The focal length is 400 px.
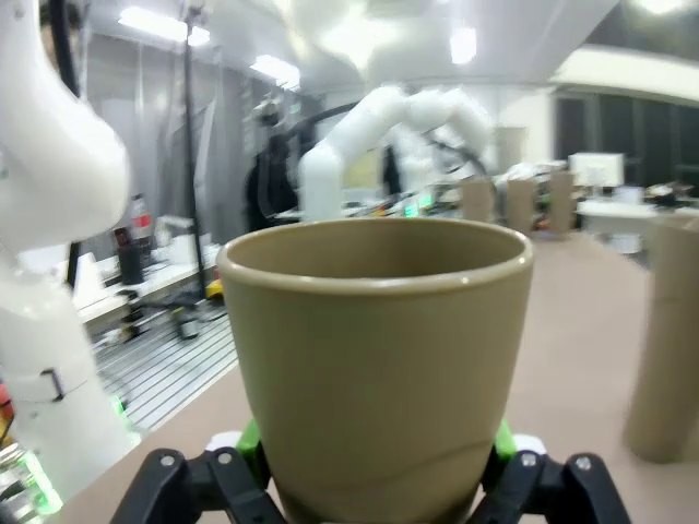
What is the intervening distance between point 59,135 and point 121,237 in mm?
758

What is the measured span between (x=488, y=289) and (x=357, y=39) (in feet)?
14.530

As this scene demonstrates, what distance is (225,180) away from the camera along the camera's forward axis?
4451 millimetres

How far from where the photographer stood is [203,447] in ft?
0.902

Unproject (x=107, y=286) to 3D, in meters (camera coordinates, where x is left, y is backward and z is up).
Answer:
(0.652, -0.923, -0.023)

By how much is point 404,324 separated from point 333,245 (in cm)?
6.9

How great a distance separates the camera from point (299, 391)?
7.4cm

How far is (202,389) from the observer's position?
62.1 centimetres

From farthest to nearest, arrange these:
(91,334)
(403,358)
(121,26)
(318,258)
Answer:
1. (121,26)
2. (91,334)
3. (318,258)
4. (403,358)

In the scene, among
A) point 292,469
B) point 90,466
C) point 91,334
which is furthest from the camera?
point 91,334

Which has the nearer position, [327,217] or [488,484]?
[488,484]

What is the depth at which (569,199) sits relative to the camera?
0.881 meters

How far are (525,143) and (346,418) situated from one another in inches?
242.91

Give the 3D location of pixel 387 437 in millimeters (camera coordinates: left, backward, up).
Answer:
(-8, -74, -32)

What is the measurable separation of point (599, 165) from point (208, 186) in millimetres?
4673

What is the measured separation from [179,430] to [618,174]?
519.7 cm

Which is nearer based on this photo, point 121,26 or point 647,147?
point 121,26

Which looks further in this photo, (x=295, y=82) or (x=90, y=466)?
(x=295, y=82)

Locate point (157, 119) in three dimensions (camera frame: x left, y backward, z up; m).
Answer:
(2.129, -3.776, 1.776)

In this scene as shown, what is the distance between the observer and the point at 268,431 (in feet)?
0.288

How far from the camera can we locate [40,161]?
25.9 cm

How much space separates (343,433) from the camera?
0.075 metres

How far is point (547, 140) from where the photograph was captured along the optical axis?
509.1 cm
